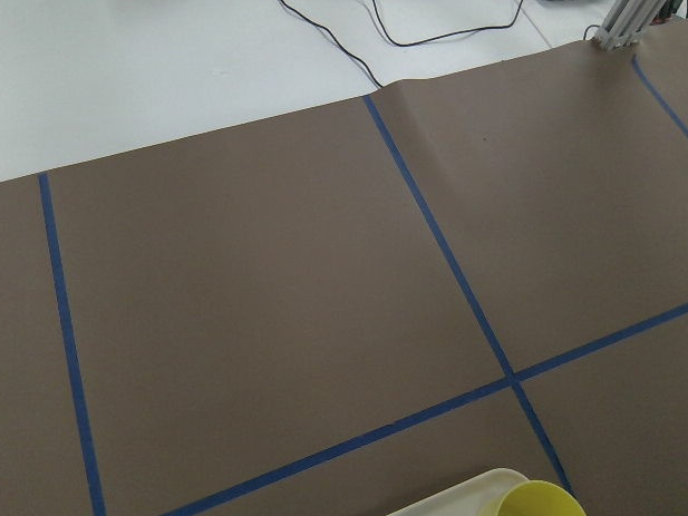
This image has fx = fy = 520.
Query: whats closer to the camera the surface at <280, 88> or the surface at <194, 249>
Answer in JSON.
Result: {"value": "surface at <194, 249>"}
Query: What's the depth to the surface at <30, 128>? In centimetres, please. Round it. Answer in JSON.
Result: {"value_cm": 74}
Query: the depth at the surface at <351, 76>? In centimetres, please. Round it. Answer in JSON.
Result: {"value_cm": 84}
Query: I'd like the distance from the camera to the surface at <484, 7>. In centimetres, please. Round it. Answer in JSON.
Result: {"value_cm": 94}
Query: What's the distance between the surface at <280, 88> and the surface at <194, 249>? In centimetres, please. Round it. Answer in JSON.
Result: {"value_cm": 36}
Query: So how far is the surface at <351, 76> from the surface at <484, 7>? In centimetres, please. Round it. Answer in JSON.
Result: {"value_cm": 31}
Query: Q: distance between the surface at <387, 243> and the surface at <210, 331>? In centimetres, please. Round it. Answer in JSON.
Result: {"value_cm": 21}
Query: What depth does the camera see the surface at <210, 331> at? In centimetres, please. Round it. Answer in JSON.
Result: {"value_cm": 52}
